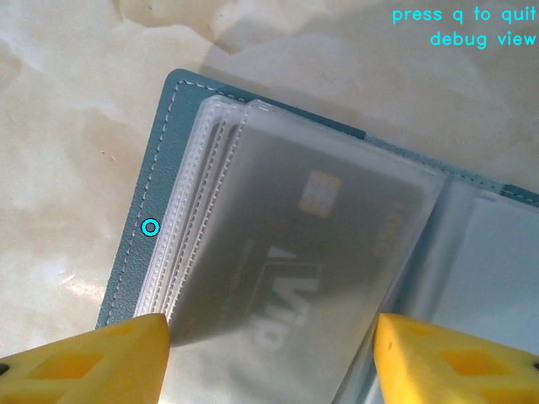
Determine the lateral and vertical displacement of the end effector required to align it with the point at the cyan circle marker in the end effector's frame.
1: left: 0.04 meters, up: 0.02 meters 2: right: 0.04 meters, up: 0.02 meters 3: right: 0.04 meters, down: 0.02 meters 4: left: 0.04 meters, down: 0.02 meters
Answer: 1
